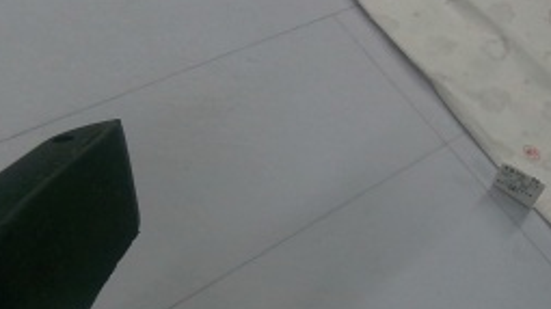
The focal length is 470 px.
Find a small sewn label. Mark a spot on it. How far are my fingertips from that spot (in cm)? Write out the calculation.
Where the fingertips would meet: pixel (359, 159), depth ~ 10.8 cm
Small sewn label: pixel (519, 184), depth ~ 19.8 cm
Ahead = object depth - fingertip depth = 19.8 - 10.8 = 9.0 cm
Right of the fingertips ~ 7.2 cm
Down from the fingertips ~ 0.7 cm
Distance = sqrt(ahead**2 + right**2 + down**2) = sqrt(9.0**2 + 7.2**2 + 0.7**2) = 11.5 cm
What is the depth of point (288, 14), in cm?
24.1
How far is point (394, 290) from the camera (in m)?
0.179
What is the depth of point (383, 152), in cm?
20.9
